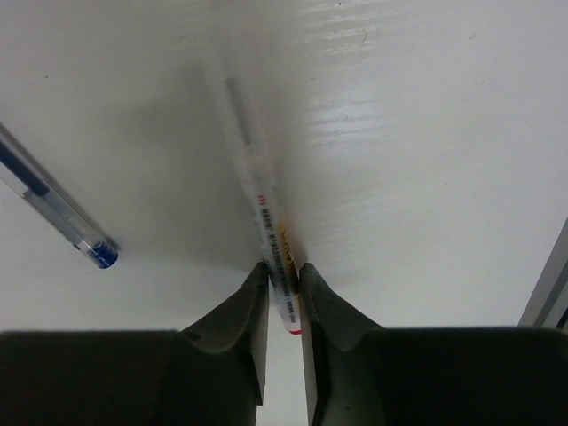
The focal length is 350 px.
Q1. Point [517, 294] is how far from the camera, in cm? Leave out the unit.
A1. 18.0

Q2. Point [466, 198] is how far from the camera, in cm? Leave out the unit.
A2. 13.3

Q3. Point [409, 413] is how far from the camera, in cm? Leave out the unit.
A3. 3.0

Q4. Point [495, 175] is how far from the camera, in cm? Leave out the unit.
A4. 12.7

Q5. Point [278, 15] is how far from the camera, in cm? Leave out the unit.
A5. 8.7

Q6. Point [339, 263] is how far from the camera, in cm? Leave out the unit.
A6. 14.7

Q7. What's the range from the camera to point [63, 160], in cm? Leave out the unit.
A7. 10.4

